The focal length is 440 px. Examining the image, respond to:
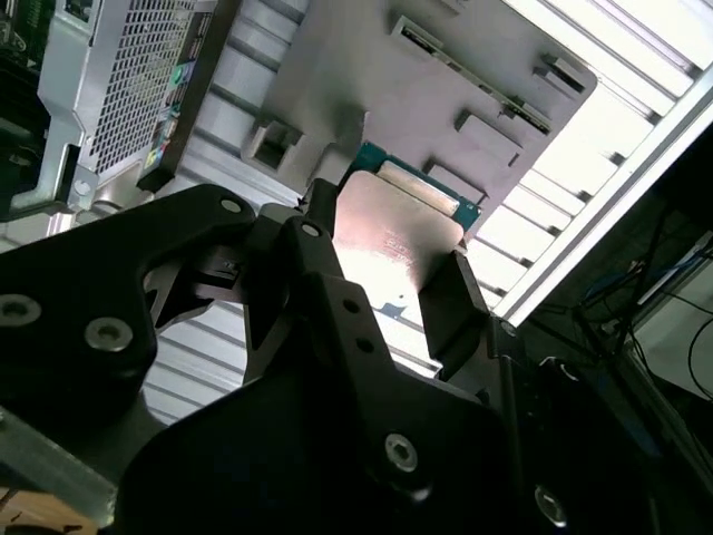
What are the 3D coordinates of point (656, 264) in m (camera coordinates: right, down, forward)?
(0.889, 0.002, 1.287)

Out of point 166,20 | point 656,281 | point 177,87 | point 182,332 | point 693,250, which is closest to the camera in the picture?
point 166,20

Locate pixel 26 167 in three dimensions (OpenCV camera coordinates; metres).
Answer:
(-0.246, -0.072, 0.326)

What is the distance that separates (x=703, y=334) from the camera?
4.339ft

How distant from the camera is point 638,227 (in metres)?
1.287

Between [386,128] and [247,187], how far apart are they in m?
0.134

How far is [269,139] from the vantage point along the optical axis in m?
0.351

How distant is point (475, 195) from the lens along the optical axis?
0.377 meters

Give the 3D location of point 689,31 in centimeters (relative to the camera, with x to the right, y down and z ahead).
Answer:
(24.7, -17.2, 32.3)

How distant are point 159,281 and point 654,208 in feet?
4.864

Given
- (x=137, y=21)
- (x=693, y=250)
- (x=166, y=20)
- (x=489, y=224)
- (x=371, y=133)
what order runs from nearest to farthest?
(x=137, y=21)
(x=166, y=20)
(x=371, y=133)
(x=489, y=224)
(x=693, y=250)

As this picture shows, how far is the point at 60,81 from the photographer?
0.637ft

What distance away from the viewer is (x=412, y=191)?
14.1 cm

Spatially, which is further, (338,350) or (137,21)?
(137,21)

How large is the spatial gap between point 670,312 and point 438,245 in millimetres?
1449

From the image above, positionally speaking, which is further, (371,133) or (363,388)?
(371,133)

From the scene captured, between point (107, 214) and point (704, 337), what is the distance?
1627 mm

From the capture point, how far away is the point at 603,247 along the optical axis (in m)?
1.324

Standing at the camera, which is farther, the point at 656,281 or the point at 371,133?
the point at 656,281

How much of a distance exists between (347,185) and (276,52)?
0.823ft

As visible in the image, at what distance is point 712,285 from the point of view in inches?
48.45

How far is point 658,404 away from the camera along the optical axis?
41.37 inches
